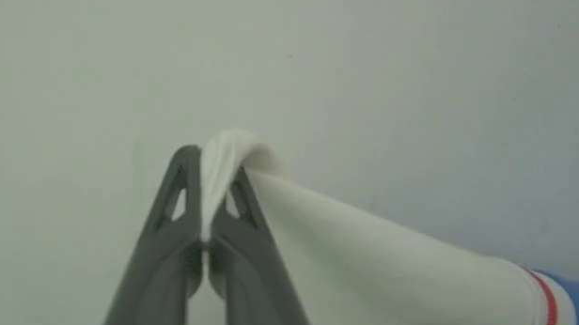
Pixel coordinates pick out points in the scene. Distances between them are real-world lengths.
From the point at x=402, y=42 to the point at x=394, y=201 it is 0.083 m.
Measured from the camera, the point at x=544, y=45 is 0.234 m away.
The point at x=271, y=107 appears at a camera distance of 0.219 m.
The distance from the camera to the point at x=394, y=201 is 0.256 m.
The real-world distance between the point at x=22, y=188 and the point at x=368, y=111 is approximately 0.171 m.
